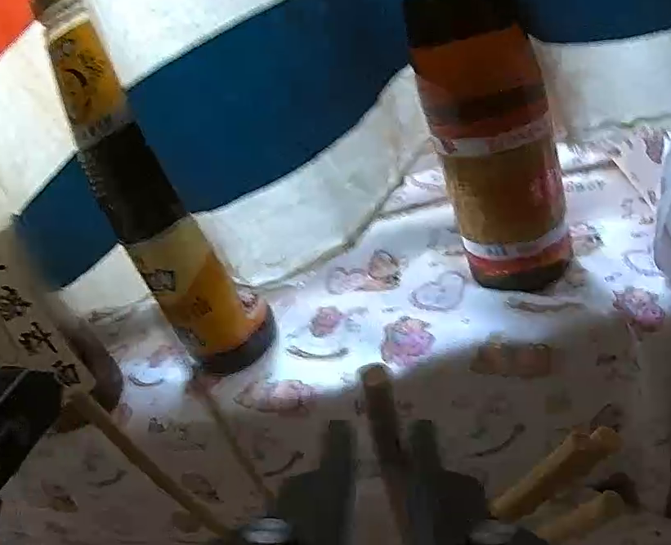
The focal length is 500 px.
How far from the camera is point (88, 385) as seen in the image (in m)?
0.302

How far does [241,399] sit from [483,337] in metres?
0.139

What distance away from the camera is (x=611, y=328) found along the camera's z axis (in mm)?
226

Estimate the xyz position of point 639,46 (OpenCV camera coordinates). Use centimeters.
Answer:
(12.9, -10.2, 17.3)

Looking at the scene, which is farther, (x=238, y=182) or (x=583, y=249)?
(x=583, y=249)

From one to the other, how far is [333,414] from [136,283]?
0.162 metres

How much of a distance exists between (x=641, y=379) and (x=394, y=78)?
0.204 m

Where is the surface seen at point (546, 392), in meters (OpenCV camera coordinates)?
(0.113, 0.064, 0.249)

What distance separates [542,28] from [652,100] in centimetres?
6.1

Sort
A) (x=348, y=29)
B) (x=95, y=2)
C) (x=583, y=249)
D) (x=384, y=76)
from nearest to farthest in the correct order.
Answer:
(x=95, y=2), (x=348, y=29), (x=384, y=76), (x=583, y=249)

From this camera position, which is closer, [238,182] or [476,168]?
[238,182]

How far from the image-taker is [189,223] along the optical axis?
0.257 metres

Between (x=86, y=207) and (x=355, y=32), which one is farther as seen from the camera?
(x=86, y=207)

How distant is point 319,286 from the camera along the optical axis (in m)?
0.339

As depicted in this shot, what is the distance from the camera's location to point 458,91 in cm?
22.1

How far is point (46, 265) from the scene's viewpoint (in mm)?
299

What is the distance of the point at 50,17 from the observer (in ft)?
0.664

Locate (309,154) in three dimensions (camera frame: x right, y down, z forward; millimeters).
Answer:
(-11, -48, 200)

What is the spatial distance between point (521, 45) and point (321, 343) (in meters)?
0.194

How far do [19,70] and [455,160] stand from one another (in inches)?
9.80

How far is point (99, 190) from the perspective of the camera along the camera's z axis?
24.7 cm

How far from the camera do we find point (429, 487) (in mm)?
83

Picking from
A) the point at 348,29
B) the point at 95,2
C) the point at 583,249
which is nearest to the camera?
the point at 95,2
